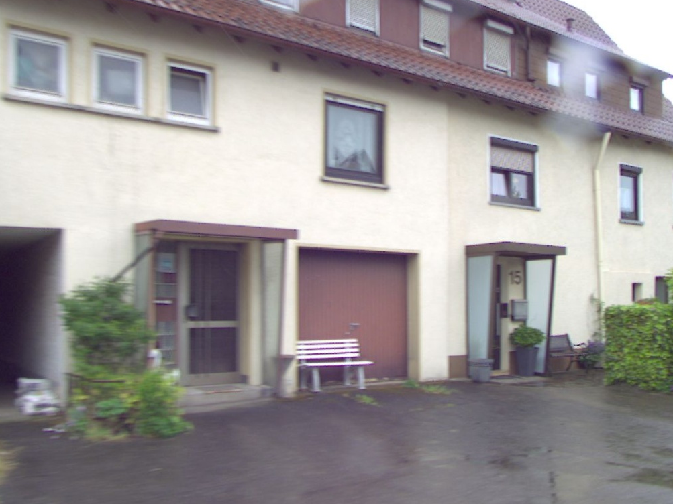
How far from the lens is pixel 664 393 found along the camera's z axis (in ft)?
34.7

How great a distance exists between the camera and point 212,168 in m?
9.59

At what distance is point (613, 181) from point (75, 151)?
455 inches

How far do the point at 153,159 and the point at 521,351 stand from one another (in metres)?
7.62

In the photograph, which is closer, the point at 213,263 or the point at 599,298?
the point at 213,263

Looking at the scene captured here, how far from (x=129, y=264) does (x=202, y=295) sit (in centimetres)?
144

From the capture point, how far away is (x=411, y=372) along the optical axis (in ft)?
38.4

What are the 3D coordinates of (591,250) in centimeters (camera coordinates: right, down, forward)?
(542, -2, 1446)

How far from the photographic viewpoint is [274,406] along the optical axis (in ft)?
28.6

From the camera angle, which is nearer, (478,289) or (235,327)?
(235,327)

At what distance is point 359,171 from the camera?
1108 cm

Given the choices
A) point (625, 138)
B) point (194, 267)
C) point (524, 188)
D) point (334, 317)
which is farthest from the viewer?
point (625, 138)

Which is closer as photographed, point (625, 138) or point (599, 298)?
point (599, 298)

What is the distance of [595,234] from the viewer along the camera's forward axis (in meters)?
14.6

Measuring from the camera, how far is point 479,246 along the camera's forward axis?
1216 cm

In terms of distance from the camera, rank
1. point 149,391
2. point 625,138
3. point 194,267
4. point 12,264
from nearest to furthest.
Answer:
point 149,391, point 194,267, point 12,264, point 625,138

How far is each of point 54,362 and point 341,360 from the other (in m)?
4.46

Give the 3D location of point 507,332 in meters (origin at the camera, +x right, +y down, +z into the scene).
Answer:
(3.31, 1.51, 12.97)

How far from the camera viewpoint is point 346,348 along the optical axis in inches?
428

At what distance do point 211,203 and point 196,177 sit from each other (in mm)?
406

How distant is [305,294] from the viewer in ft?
35.0

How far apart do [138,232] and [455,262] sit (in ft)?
19.4

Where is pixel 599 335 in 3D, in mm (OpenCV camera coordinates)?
(5602, 1725, 14349)
